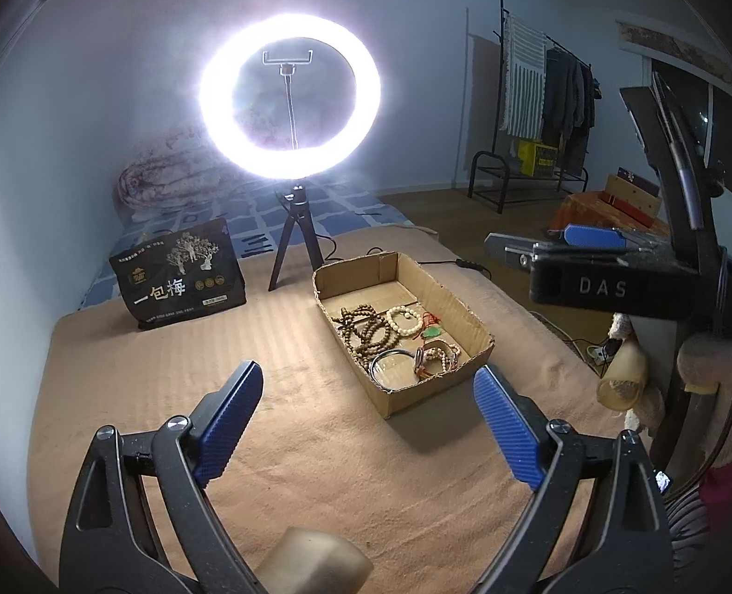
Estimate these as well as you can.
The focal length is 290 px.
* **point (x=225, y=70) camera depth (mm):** 255
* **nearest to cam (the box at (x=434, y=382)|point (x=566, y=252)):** point (x=566, y=252)
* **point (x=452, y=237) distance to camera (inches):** 58
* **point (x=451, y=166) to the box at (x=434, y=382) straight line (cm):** 217
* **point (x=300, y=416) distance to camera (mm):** 325
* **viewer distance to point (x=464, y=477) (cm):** 26
